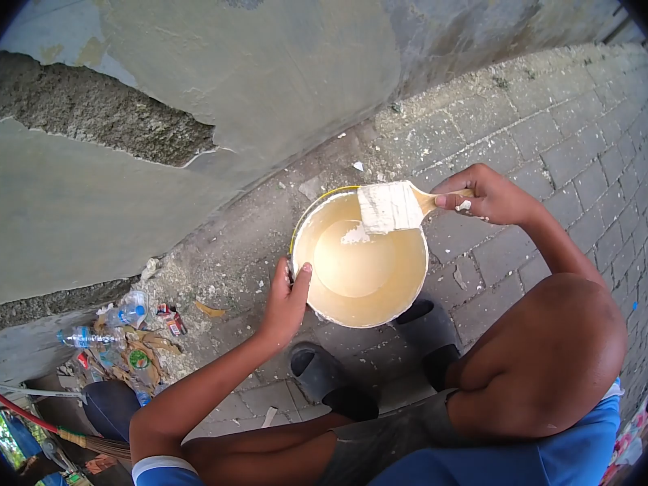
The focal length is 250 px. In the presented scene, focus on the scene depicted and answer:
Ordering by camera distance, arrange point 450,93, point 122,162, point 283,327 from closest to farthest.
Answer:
point 122,162 → point 283,327 → point 450,93

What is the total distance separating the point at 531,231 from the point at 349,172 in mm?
381

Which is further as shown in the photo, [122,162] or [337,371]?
[337,371]

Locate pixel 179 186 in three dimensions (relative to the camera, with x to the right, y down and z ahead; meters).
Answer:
(-0.243, -0.095, 0.363)

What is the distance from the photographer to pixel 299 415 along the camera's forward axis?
0.58 meters

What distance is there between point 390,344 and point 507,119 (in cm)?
62.3

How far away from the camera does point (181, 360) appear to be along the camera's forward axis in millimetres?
645

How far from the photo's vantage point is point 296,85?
295mm

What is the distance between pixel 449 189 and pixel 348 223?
26.6cm

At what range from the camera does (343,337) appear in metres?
0.55

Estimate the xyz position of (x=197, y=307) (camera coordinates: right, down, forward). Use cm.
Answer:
(-35.7, 18.1, 62.3)

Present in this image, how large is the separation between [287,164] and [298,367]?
18.68 inches

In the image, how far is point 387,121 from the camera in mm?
495

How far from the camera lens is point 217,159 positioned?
355 mm

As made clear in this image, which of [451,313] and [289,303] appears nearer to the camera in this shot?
[289,303]

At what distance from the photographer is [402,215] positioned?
0.33m

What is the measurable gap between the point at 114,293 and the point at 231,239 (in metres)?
0.44

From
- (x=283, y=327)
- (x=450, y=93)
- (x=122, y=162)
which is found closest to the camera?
(x=122, y=162)

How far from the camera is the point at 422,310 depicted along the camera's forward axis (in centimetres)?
48.1

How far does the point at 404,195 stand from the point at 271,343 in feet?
0.89

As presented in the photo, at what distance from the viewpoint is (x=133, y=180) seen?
0.26 m

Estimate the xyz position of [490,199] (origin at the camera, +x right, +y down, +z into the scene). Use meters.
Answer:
(0.203, -0.053, 0.251)

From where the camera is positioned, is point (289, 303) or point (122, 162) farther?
point (289, 303)
